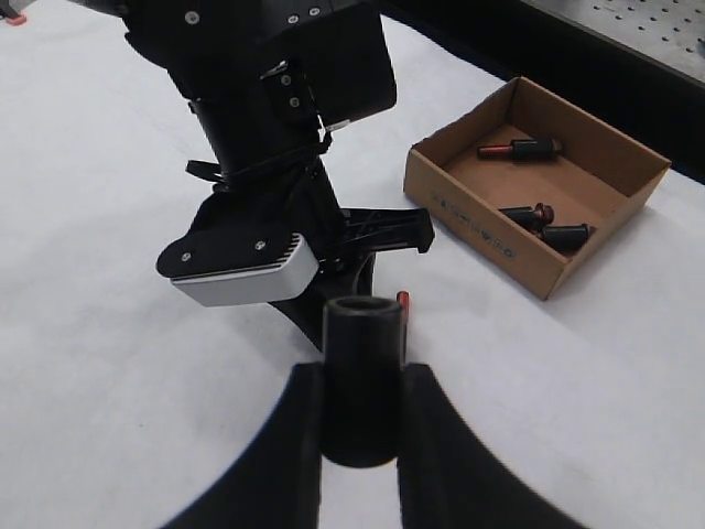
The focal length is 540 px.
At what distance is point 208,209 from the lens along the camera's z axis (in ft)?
0.883

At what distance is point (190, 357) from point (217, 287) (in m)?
0.149

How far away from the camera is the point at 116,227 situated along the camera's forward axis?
42.3cm

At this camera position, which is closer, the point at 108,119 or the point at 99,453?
the point at 99,453

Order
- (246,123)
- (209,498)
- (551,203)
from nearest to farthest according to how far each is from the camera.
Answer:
1. (209,498)
2. (246,123)
3. (551,203)

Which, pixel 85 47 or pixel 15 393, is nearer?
pixel 15 393

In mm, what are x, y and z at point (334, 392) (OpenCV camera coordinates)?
(-5, 31, 109)

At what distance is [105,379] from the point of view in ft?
1.161

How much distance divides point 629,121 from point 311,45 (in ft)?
1.296

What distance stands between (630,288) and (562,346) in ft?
0.252

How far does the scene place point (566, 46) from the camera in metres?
0.528

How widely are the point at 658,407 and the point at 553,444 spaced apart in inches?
3.02

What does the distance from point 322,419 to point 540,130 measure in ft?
1.433

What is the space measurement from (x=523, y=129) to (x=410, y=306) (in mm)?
212

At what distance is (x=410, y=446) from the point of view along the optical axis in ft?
0.300

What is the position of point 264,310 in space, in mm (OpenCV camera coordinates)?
(-68, 50, 386)

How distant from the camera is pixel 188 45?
0.725 feet

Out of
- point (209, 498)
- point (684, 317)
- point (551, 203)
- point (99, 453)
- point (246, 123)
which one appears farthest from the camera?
point (551, 203)

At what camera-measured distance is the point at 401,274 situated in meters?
0.406

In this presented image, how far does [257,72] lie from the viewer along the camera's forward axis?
0.764 ft

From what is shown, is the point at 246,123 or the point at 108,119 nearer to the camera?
the point at 246,123

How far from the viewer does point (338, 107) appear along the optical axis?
0.246 m

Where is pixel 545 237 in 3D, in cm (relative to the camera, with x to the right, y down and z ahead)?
(14.0, -0.2, 41.0)
